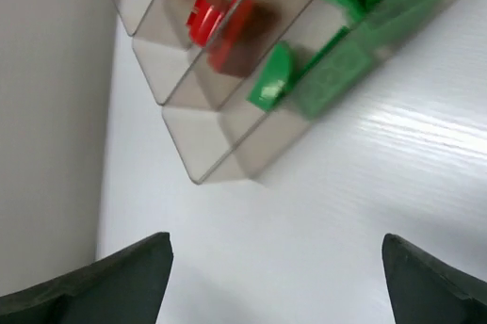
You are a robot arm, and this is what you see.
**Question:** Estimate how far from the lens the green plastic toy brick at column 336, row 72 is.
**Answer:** about 26.7 centimeters

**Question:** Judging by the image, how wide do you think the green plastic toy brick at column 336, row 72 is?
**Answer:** about 2.9 centimeters

